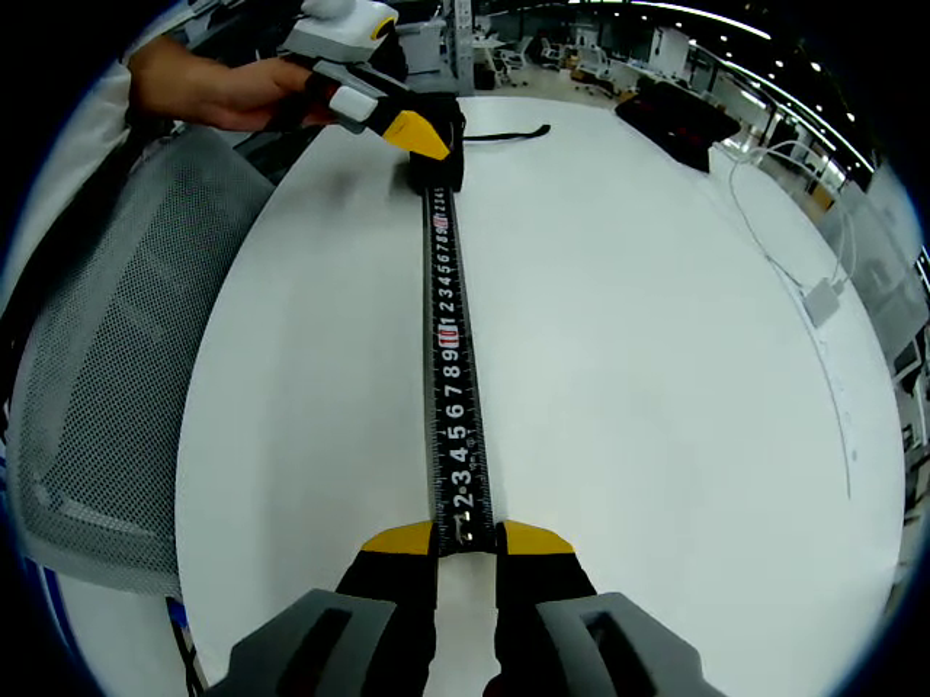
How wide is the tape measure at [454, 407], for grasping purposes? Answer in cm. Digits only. 2
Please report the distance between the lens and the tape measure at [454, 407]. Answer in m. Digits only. 0.13
